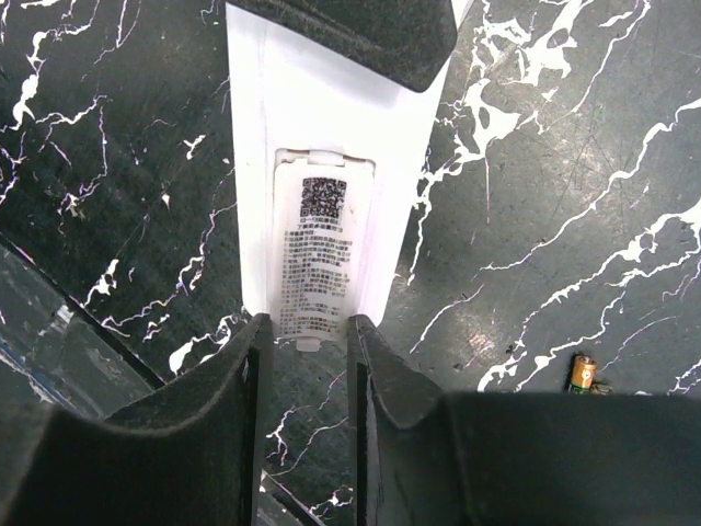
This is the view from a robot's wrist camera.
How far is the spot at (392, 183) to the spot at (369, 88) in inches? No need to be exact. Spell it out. One inch
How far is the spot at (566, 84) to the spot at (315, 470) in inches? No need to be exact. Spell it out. Ten inches
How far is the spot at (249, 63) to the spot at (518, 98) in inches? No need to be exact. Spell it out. Six inches
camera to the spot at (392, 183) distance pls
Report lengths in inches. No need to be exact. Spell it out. Five inches
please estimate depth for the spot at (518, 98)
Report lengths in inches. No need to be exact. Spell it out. Nine inches
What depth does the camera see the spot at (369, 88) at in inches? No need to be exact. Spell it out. Four inches
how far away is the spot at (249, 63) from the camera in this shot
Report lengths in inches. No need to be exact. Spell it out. Four inches
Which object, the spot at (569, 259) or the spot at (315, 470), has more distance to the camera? The spot at (315, 470)
